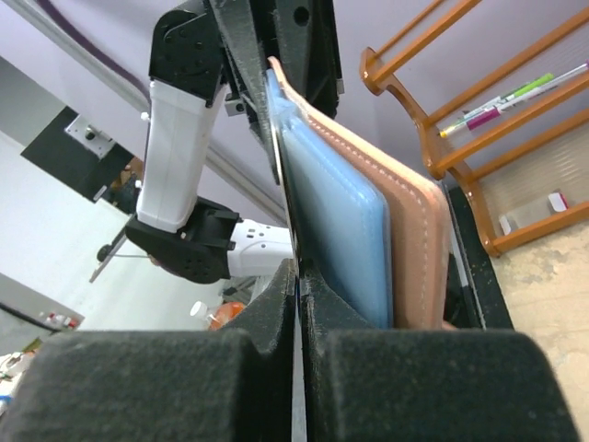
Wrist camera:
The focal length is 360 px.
Who's closer to the camera, pixel [211, 43] or pixel [476, 75]?
pixel [211, 43]
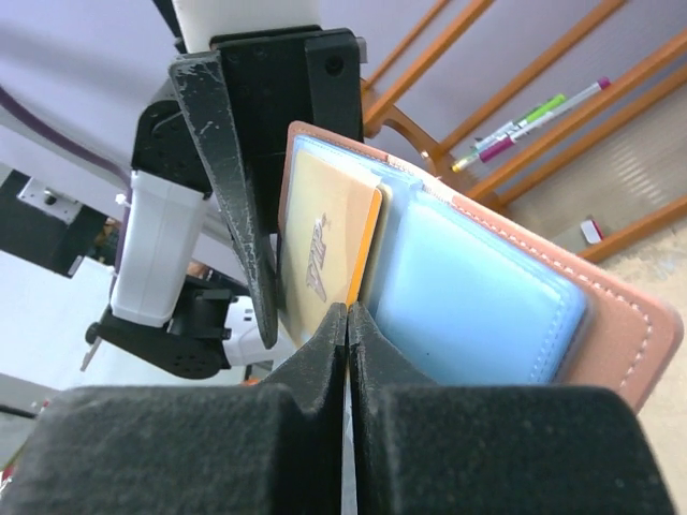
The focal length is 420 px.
Who's closer to the camera, pixel [507, 124] or pixel [267, 20]?
pixel [267, 20]
